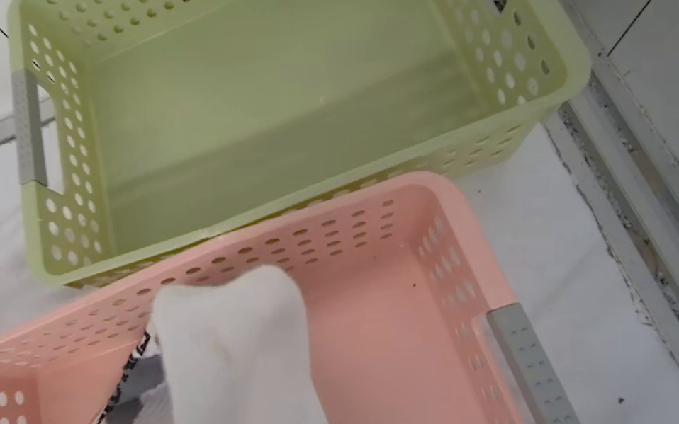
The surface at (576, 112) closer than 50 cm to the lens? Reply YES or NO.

YES

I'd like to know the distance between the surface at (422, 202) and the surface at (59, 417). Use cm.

Estimated: 26.2 cm.

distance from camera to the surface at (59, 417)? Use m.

Maybe 0.282 m.

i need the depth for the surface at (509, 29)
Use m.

That's 0.284 m.

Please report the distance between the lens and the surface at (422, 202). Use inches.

Estimated at 9.9 in.

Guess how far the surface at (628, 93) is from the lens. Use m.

About 0.379 m from the camera.

